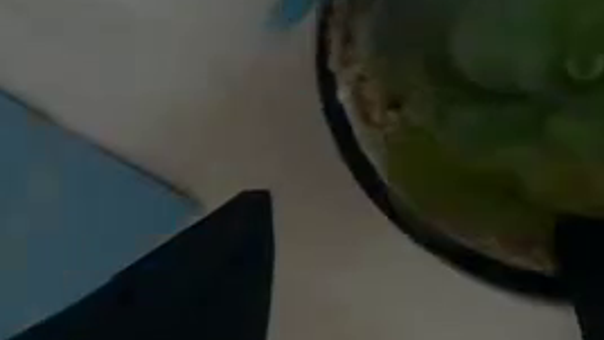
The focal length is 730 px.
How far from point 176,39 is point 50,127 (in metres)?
0.04

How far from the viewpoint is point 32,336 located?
0.07m

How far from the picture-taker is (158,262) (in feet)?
0.28

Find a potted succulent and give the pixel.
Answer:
(600,57)

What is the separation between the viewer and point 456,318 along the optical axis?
0.19 metres

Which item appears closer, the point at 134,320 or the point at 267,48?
the point at 134,320

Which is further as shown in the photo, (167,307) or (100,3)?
(100,3)

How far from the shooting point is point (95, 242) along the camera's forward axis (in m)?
0.18

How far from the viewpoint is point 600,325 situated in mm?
97

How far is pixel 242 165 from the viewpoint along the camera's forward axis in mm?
184

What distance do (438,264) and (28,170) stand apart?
0.10m

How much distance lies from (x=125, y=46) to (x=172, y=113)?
2.0cm

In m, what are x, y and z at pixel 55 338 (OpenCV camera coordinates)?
(-0.022, 0.015, 0.068)

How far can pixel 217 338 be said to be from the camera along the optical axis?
3.19 inches

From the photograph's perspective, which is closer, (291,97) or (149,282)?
(149,282)

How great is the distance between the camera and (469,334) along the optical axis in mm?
189

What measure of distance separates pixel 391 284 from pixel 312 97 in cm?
5.1

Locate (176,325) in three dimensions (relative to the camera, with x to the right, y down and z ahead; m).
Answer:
(-0.011, 0.014, 0.070)
